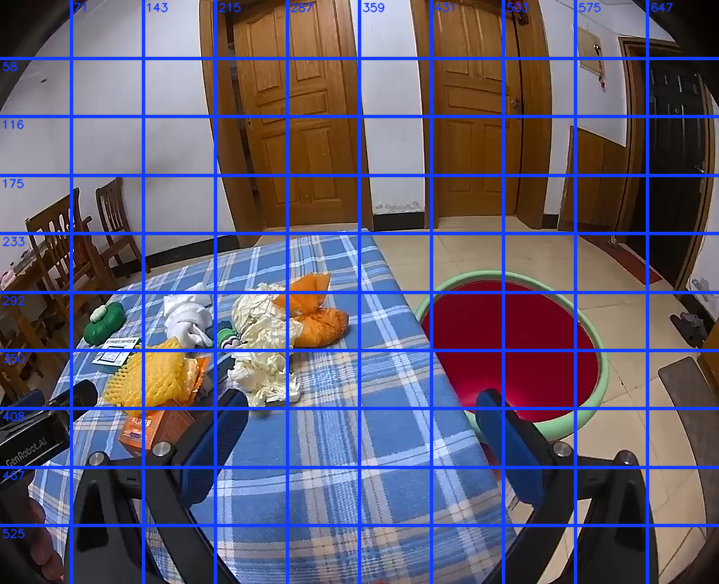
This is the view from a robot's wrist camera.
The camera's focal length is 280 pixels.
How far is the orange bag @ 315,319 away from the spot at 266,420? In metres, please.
0.10

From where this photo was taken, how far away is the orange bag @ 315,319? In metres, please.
0.25

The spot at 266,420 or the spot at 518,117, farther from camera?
spot at 518,117

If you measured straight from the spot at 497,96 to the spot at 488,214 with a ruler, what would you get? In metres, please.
1.00

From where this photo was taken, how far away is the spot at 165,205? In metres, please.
1.61

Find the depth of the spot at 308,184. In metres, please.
1.87

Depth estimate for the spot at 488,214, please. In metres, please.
1.99

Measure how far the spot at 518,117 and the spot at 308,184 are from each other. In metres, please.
1.74

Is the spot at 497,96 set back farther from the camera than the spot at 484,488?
yes

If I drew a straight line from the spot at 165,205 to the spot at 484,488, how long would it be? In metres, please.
2.35

